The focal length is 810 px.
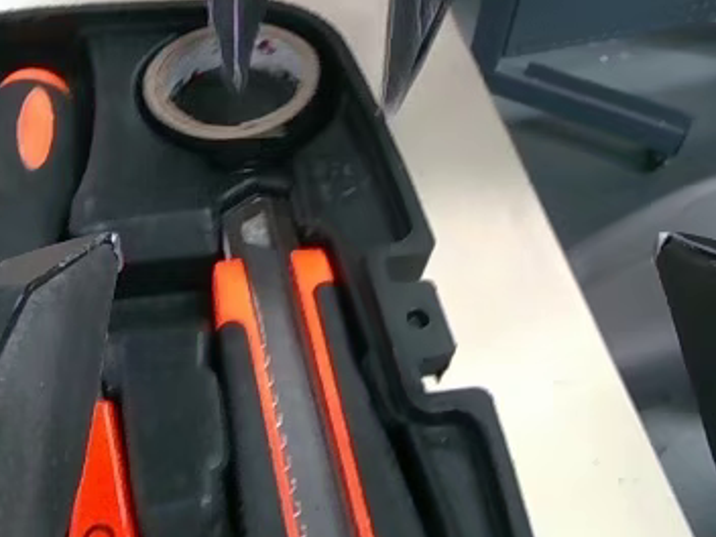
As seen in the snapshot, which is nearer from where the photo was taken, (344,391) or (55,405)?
(55,405)

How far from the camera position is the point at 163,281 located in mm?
193

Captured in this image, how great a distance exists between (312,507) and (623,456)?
0.075m

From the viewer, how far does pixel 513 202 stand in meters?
0.235

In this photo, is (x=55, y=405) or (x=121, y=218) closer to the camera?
(x=55, y=405)

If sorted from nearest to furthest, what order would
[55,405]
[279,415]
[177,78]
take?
[55,405]
[279,415]
[177,78]

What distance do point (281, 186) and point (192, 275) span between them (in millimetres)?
34

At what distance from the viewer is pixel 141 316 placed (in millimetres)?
182

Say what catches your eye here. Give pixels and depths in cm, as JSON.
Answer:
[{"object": "utility knife", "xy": [287, 464], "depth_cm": 16.3}, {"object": "grey tape roll", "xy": [310, 78], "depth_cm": 22.3}]

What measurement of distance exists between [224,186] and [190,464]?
76 millimetres

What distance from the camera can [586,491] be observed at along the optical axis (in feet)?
0.594

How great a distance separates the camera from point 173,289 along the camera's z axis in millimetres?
194

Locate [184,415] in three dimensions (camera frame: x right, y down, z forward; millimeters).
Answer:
(-35, 30, 163)

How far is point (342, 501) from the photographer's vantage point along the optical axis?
0.525ft

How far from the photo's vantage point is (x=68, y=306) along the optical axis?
0.278ft

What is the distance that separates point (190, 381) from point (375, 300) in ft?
0.143

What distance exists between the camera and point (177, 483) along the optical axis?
15.5cm

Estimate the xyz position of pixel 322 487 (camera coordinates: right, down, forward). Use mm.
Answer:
(-7, 43, 162)
